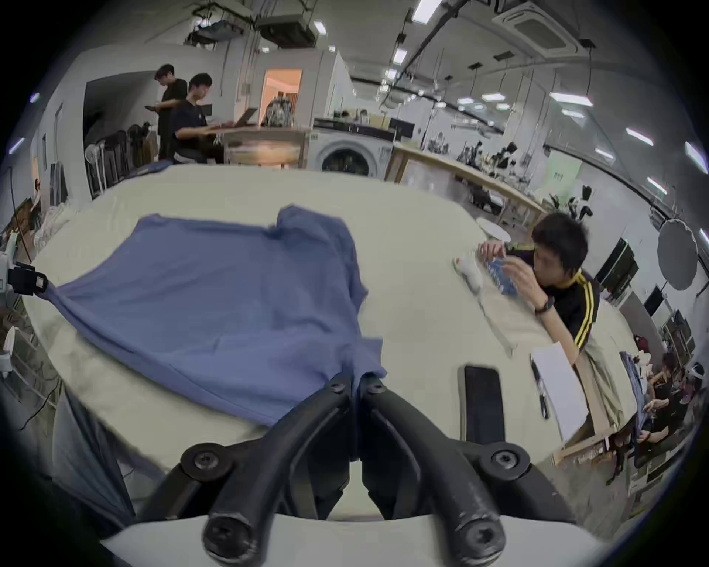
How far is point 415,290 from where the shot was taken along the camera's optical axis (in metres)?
0.408

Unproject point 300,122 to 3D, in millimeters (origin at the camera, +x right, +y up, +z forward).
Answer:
(-1558, 4599, 4735)

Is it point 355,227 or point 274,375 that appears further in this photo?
point 355,227

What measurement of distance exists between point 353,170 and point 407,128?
6.977 m

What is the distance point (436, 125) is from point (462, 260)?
8255 millimetres

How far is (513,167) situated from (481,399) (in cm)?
444.1

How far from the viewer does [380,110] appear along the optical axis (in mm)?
5839

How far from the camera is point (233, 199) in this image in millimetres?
565

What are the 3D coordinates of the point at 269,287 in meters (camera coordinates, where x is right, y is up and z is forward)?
(-0.146, -0.007, 0.340)

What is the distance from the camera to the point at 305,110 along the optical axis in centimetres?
449.8

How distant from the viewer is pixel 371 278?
1.343 feet

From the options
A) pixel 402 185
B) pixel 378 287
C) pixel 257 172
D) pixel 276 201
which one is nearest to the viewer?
pixel 378 287

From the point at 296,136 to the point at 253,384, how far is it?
1.719m

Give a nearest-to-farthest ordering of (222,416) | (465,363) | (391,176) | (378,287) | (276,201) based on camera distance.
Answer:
(222,416) → (465,363) → (378,287) → (276,201) → (391,176)

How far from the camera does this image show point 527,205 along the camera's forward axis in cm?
139.2

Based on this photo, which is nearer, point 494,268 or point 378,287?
point 378,287

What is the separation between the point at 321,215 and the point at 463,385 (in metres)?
0.450

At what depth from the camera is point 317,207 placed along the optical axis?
1.990 feet

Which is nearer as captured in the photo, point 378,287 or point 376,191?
point 378,287

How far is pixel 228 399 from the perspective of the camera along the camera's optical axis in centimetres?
18.9

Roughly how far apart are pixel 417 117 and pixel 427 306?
8.390 meters

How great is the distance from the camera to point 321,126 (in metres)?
1.179

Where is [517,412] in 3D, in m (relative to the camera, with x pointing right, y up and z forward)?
(0.259, -0.206, 0.224)
